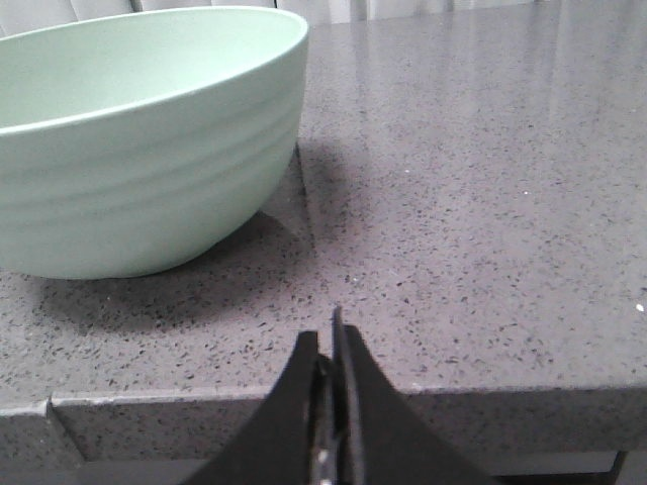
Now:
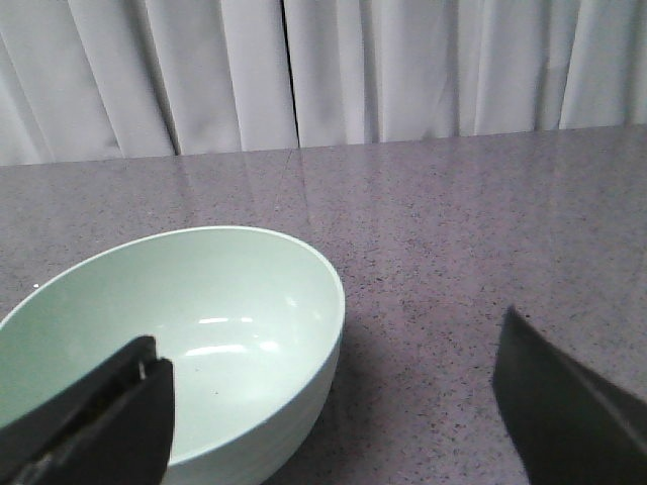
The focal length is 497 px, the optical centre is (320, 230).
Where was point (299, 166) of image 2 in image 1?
hidden
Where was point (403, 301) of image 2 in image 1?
[389, 125]
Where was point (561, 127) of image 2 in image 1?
out of view
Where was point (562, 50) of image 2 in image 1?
out of view
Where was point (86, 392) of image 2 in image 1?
on the gripper
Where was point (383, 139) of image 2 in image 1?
[371, 18]
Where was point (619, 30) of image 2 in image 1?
out of view
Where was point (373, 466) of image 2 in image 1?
[348, 246]
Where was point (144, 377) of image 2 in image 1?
on the gripper
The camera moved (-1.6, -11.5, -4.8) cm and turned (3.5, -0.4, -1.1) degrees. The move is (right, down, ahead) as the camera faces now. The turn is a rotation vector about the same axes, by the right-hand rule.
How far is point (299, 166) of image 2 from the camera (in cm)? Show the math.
Same point in image 1: hidden, so can't triangulate
Estimated depth ≈ 71.6 cm
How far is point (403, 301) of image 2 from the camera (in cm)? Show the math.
Same point in image 1: (389, 125)
Lens distortion: small
Corrected for the turn = (389, 125) rotated by (-3.5, 0.4, 1.1) degrees = (393, 158)
Disparity in y = 158 − 301 = -143 px
Pixels from centre = 158 − 230 = -72 px
Depth = (focal length × move down − pixels from centre × move ahead) ÷ disparity = (497 × (-11.5) − (-72) × (-4.8)) ÷ (-143) = (-5715.5 − 345.6) ÷ (-143) = -6061.1 ÷ (-143) = 42.4 cm
